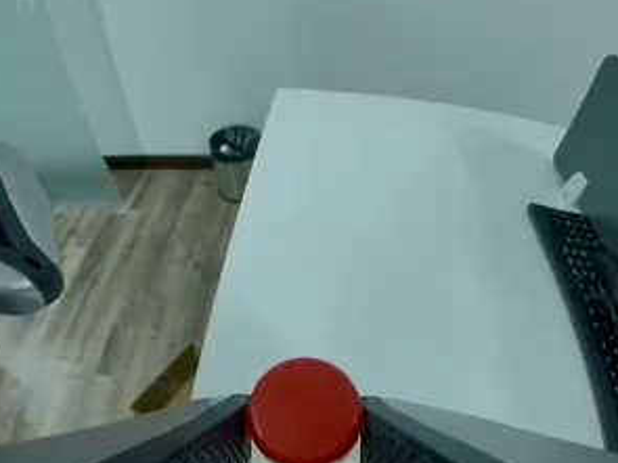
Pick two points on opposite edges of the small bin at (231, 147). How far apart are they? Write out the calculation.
Actual size ~ 32.0 cm
Opposite edges: (219, 191), (239, 126)
Apparent size = sqrt((239 - 219)**2 + (191 - 126)**2) = 68 px
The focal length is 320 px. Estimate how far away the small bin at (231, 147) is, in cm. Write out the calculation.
Distance from the camera = focal length * actual size / apparent size = 320 * 32.0 / 68 = 150.6 cm
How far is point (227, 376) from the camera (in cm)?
30.0
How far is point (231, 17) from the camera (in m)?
1.086
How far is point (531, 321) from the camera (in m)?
0.348
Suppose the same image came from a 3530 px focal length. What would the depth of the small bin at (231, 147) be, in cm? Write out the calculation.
Distance from the camera = focal length * actual size / apparent size = 3530 * 32.0 / 68 = 1661.2 cm
